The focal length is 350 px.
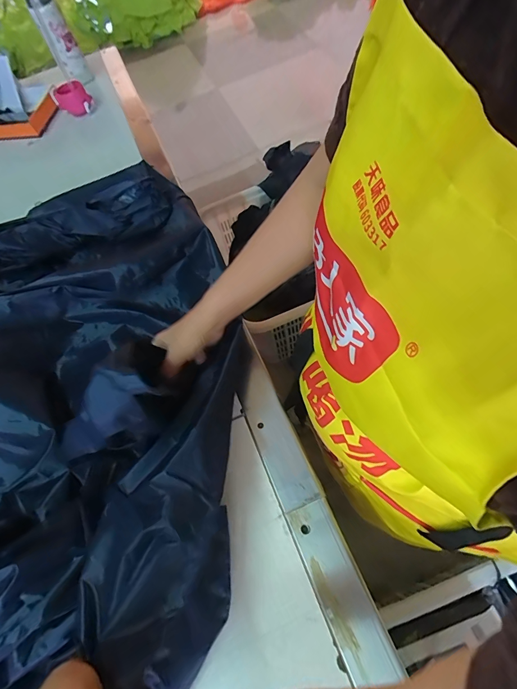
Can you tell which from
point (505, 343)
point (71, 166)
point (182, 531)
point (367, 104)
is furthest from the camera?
point (71, 166)

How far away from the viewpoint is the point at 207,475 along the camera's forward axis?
1.150 ft

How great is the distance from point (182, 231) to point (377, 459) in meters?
0.45

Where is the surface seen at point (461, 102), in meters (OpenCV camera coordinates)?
(0.096, -0.115, 0.164)

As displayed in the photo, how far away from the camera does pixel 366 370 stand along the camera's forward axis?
0.773 feet

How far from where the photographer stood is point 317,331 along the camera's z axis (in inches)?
12.32

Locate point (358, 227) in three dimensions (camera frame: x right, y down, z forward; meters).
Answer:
(0.062, -0.072, 0.214)

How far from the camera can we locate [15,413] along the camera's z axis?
44.0cm

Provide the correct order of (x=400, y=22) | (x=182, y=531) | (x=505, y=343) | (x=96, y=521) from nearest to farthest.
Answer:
(x=505, y=343) < (x=400, y=22) < (x=182, y=531) < (x=96, y=521)

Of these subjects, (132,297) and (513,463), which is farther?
(132,297)

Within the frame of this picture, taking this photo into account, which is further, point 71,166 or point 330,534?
point 71,166

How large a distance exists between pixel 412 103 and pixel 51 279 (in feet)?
1.79

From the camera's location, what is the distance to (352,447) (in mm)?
348

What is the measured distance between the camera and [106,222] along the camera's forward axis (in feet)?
2.00

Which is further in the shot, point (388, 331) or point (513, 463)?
point (388, 331)

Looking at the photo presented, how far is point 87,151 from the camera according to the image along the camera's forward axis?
953 mm

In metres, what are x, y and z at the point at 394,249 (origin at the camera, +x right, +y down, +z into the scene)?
(0.074, -0.051, 0.187)

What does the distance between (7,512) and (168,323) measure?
1.000ft

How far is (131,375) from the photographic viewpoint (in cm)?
31.0

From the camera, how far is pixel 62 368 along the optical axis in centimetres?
52.7

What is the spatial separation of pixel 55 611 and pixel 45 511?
10.3 cm

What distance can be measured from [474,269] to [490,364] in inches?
1.69

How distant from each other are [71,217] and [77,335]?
21.8 cm
